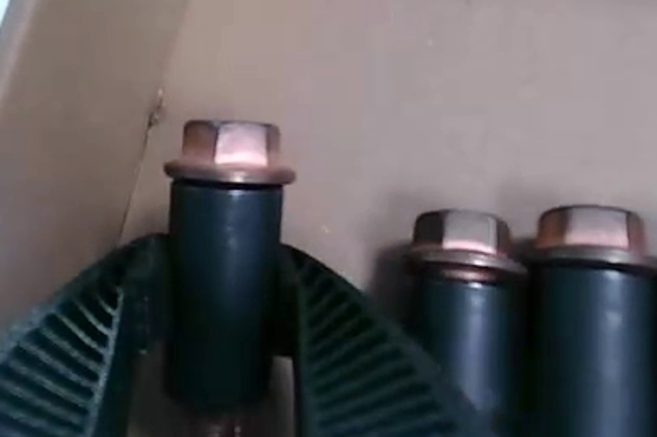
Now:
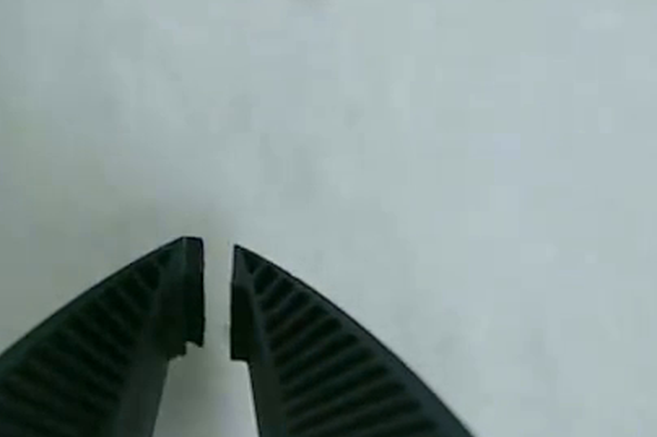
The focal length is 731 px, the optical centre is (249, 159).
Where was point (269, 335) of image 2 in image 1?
on the gripper
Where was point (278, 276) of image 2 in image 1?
on the gripper
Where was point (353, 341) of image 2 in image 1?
on the gripper
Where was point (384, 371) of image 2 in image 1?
on the gripper
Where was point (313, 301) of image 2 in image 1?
on the gripper
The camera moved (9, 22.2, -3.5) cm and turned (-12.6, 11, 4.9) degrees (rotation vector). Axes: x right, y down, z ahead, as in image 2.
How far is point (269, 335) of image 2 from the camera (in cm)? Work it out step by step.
In image 1: it moves with the camera, so can't triangulate
Depth ≈ 10.7 cm
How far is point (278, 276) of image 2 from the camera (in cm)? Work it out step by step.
In image 1: it moves with the camera, so can't triangulate
Depth ≈ 12.0 cm
